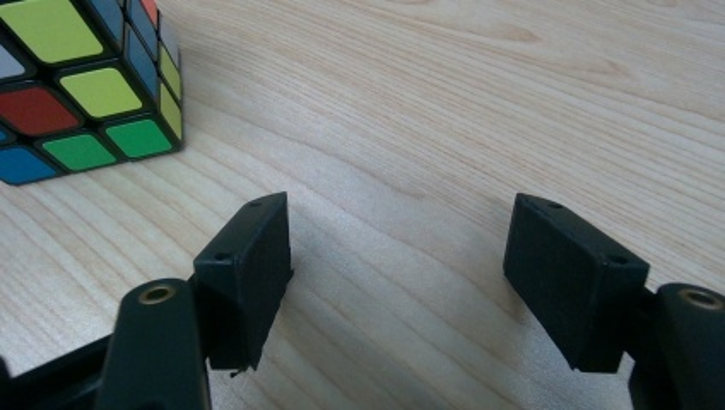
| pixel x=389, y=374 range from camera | 0.092 m |
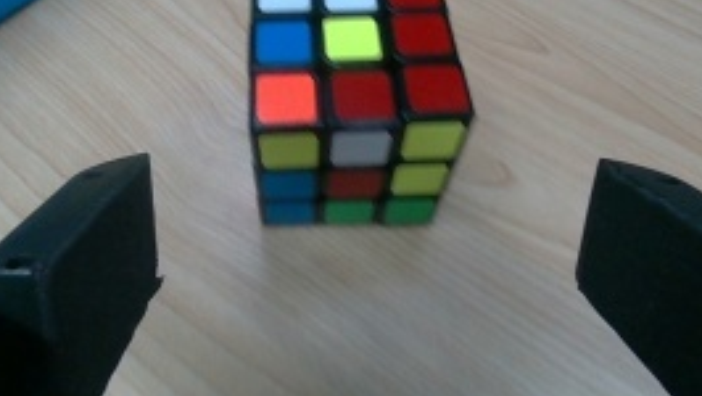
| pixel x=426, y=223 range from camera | 0.188 m |
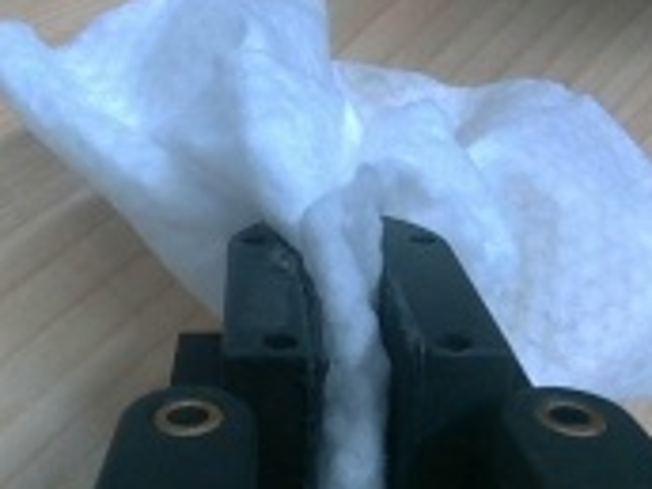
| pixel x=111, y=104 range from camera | 0.104 m |
